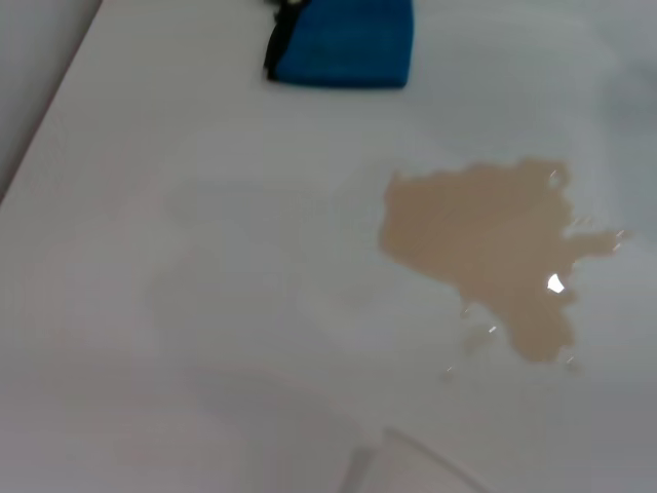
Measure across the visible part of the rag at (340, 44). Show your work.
Real span ≈ 11.8 cm
Endpoints: (268, 44), (412, 44)
Span in pixels = 412 - 268 = 144 px
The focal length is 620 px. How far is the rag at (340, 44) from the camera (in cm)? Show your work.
Distance = focal length · real span / span in pixels = 620 · 11.8 / 144 = 50.8 cm
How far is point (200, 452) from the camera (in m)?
0.344
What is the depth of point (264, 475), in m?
0.335
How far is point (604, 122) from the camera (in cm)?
45.5
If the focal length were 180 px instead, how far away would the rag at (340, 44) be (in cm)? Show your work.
Distance = focal length · real span / span in pixels = 180 · 11.8 / 144 = 14.8 cm
